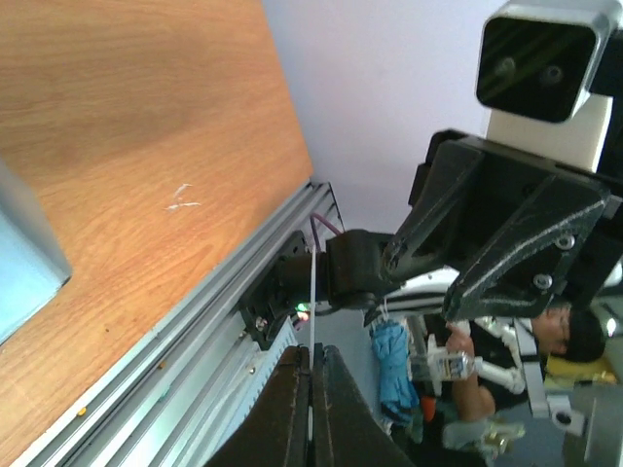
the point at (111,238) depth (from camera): 280mm.
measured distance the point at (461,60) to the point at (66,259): 614mm.
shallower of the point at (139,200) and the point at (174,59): The point at (139,200).
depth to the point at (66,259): 234mm.
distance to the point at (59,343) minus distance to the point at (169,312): -89mm.
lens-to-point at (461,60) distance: 605mm.
